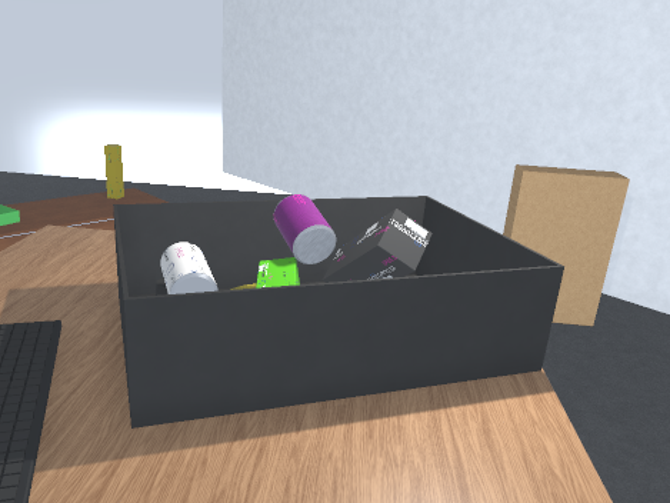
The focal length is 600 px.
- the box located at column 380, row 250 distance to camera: 0.863 m
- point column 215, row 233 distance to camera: 1.080 m
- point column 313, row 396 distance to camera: 0.791 m
